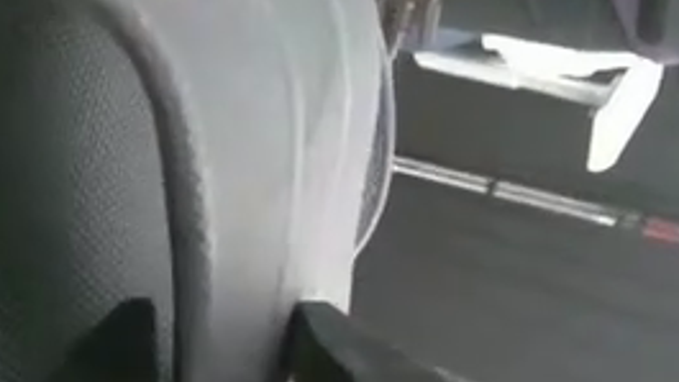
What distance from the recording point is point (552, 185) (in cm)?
230.9

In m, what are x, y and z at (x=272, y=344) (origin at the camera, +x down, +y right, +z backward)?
(0.019, -0.009, -0.104)

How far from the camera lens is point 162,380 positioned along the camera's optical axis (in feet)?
0.302

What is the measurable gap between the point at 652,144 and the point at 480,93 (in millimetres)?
432

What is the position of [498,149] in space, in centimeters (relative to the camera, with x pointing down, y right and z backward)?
(-10.9, 40.4, -236.0)

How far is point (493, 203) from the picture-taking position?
2.370 m

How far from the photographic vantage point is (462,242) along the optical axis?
240.2 centimetres

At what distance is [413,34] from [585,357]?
6.922ft

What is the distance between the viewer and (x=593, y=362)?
7.434 feet

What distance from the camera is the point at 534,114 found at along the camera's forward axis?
2.312 meters

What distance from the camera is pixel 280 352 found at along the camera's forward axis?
4.23 inches

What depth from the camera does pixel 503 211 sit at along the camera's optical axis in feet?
7.730

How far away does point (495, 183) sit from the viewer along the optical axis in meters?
2.366

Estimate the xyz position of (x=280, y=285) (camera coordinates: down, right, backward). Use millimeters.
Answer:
(12, -8, -107)
